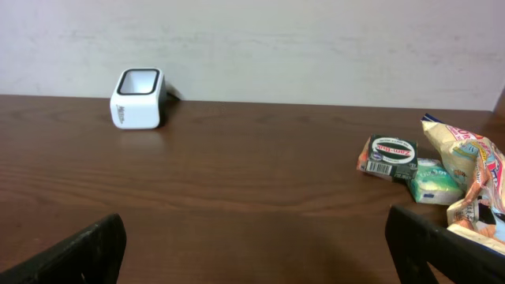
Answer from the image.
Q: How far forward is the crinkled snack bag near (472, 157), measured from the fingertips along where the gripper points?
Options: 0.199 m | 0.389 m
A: 0.199 m
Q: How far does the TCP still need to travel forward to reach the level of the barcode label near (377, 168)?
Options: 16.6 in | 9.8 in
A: 9.8 in
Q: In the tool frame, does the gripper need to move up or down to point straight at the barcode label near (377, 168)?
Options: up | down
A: down
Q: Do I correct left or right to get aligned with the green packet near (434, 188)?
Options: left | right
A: right
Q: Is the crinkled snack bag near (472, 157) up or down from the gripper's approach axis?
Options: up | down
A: down
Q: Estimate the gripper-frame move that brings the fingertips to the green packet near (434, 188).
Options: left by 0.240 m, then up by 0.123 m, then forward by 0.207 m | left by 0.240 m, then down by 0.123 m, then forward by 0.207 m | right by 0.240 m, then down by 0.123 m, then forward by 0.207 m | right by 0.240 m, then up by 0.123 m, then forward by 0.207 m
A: right by 0.240 m, then down by 0.123 m, then forward by 0.207 m
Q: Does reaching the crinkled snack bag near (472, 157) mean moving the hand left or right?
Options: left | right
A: right
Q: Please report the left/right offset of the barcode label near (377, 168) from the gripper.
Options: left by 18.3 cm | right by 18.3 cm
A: right by 18.3 cm
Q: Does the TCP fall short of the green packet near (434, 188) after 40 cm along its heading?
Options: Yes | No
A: No
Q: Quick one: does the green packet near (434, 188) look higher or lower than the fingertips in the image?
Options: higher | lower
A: higher
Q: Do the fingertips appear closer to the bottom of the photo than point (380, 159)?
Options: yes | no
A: yes
